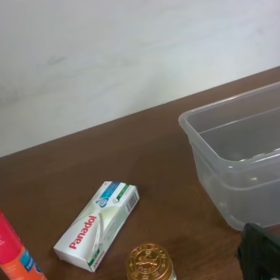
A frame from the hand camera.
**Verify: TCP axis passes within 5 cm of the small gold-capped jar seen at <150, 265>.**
no

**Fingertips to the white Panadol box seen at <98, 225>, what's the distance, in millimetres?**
about 218 mm

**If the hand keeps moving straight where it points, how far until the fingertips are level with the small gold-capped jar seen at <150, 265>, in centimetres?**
about 7.7 cm

